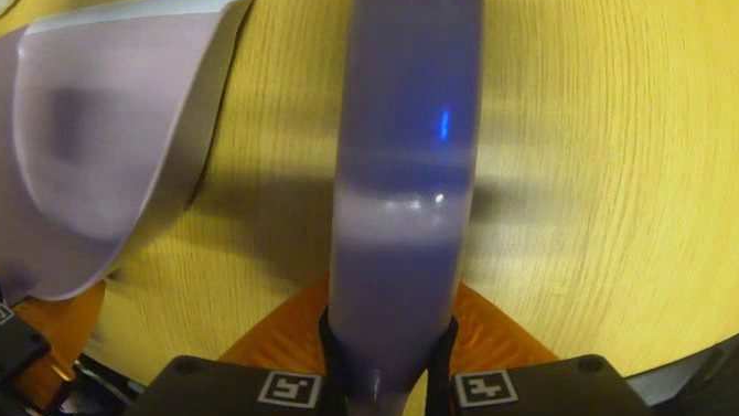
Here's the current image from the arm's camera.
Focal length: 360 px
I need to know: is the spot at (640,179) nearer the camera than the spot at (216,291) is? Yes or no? Yes
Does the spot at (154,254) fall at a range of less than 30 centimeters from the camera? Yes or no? Yes
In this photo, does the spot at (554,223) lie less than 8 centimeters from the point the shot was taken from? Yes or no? No
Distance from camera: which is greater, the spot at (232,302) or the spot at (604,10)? The spot at (232,302)
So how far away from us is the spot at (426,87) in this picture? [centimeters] Approximately 7.6 centimeters
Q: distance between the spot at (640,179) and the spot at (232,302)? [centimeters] Approximately 23.0 centimeters
